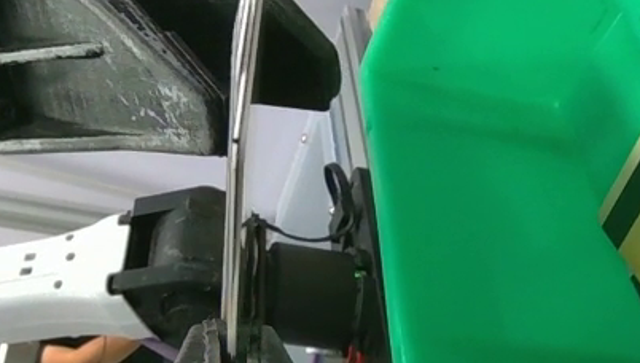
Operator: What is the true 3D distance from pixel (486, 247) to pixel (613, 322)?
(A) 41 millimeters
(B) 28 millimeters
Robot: (A) 41 millimeters
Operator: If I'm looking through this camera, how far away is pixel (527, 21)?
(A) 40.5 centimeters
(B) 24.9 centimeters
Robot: (B) 24.9 centimeters
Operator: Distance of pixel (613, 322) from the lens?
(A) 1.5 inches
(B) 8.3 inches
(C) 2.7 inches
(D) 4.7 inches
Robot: (B) 8.3 inches
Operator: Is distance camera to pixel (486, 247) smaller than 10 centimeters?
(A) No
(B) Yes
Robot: (A) No
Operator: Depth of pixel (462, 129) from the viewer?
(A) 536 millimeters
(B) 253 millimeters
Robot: (B) 253 millimeters
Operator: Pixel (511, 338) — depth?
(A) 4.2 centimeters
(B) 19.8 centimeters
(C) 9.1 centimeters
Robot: (B) 19.8 centimeters
